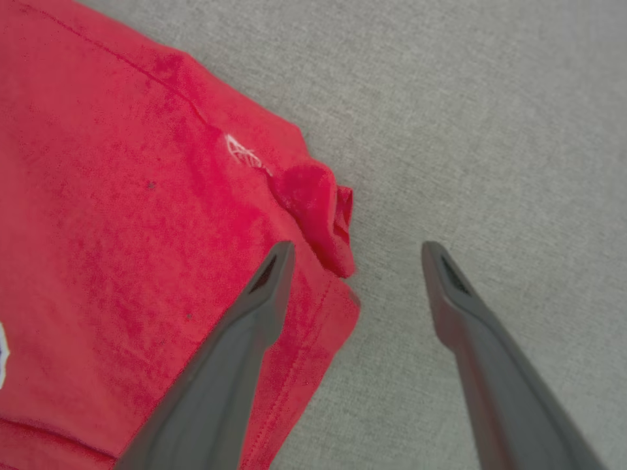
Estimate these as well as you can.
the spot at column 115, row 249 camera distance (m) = 0.155
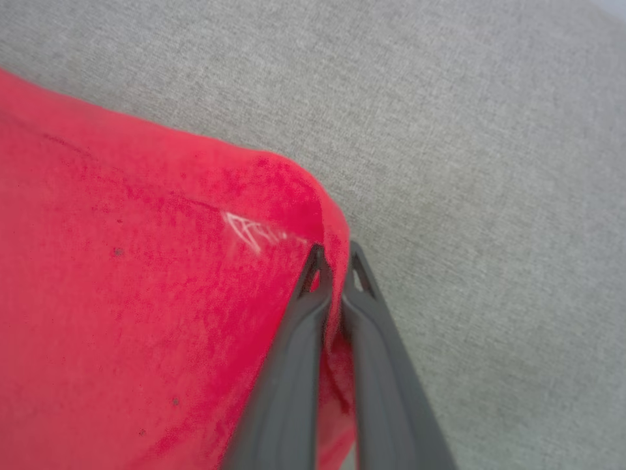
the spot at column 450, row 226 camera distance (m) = 0.153
